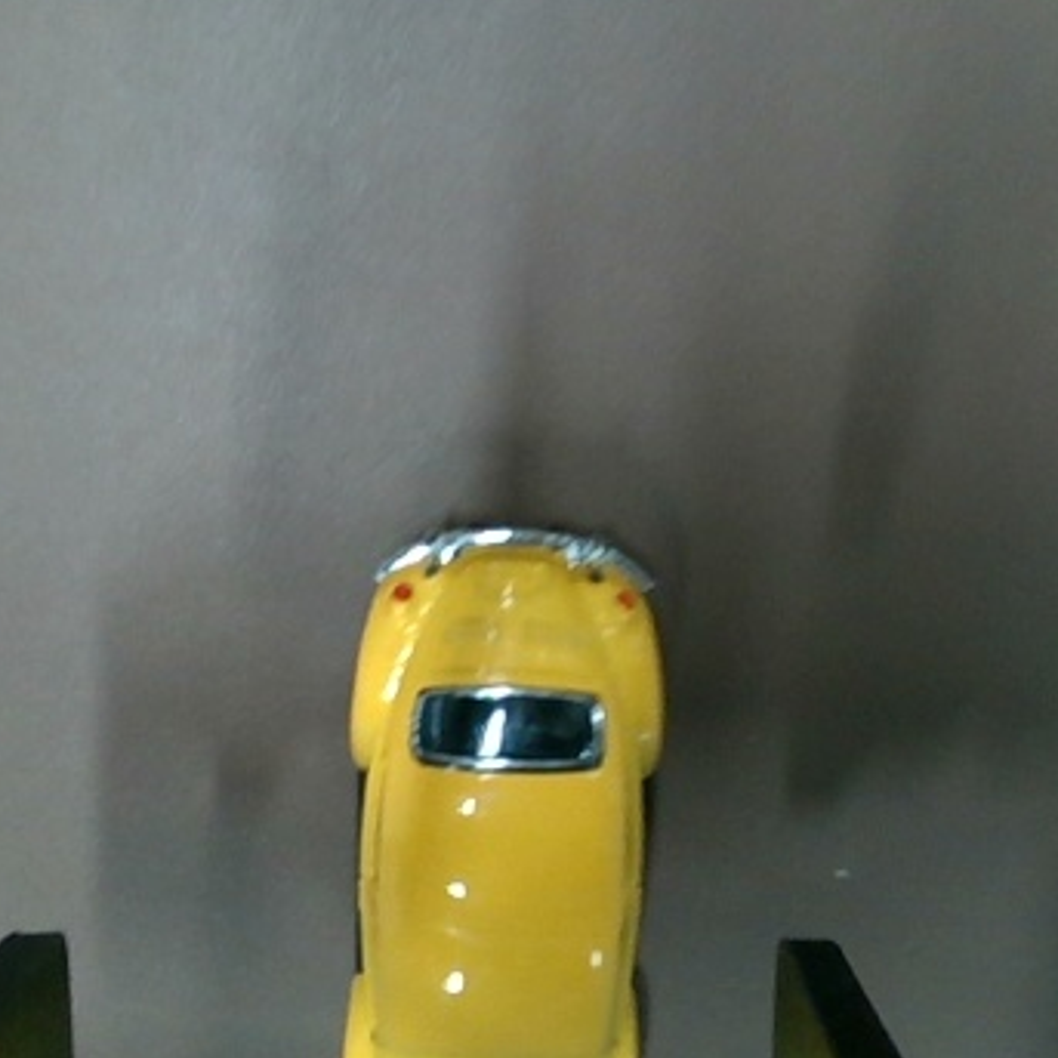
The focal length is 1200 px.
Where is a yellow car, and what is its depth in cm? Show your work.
Location: (510, 680)
Endpoints: (361, 852), (642, 859)
Size in the image = √((642 - 361)² + (859 - 852)²) = 281 px
True size ≈ 3.7 cm
Depth = focal length · true size / size in the image = 1200 · 3.7 / 281 = 15.8 cm
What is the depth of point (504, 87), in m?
0.170
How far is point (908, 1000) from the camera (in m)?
0.199
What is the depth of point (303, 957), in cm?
19.7
